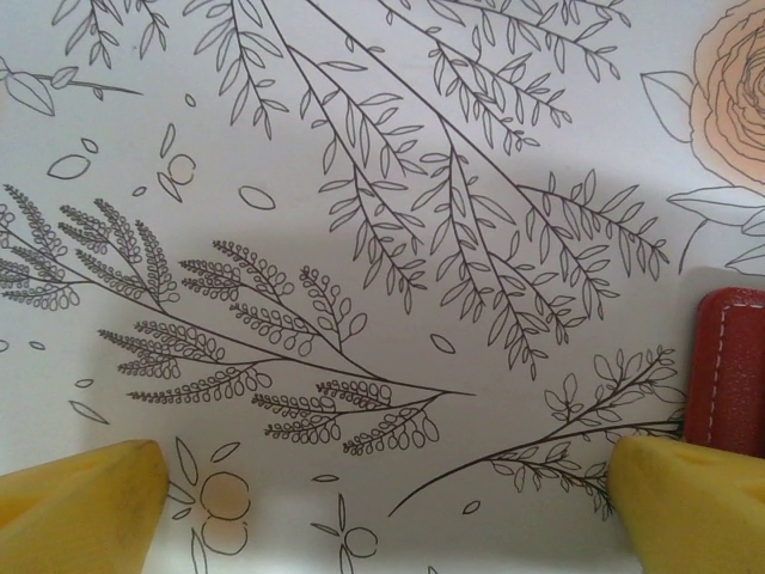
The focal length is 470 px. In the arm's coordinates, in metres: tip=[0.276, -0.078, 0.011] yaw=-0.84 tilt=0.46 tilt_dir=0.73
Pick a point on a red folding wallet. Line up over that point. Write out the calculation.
Red folding wallet: at (726, 389)
Spot straight below the gripper: (395, 457)
Gap right in the image ≈ 0.063 m
Gap up in the image ≈ 0.013 m
Image right, in the arm's axes = (cos(yaw), sin(yaw)) = (cos(-0.84), sin(-0.84)) = (0.667, -0.745)
Image up, in the arm's axes = (-sin(yaw), cos(yaw)) = (0.745, 0.667)
Move = gap right * image right + gap up * image up = 0.063 * (0.667, -0.745) + 0.013 * (0.745, 0.667) = (0.052, -0.038) m
Target = tip + move = (0.276, -0.078) + (0.052, -0.038) = (0.328, -0.116) m
Length of the move = sqrt(0.052^2 + (-0.038)^2) = 0.064 m
Lined up already (within 0.02 m)? 0.064 >= 0.02, so no
